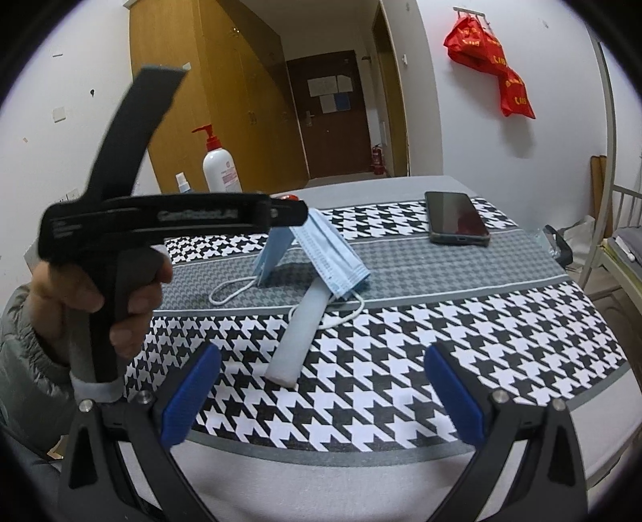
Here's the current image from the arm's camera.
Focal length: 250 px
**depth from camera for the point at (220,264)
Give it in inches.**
Roughly 12.5 in.

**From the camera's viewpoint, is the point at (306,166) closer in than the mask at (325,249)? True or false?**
false

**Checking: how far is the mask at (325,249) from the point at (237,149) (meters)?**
~1.682 m

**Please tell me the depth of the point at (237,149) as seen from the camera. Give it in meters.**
Estimated at 1.529 m.

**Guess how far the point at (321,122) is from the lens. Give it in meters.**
Estimated at 3.242 m.

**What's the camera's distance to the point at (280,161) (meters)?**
The point at (280,161) sits about 2.448 m away.

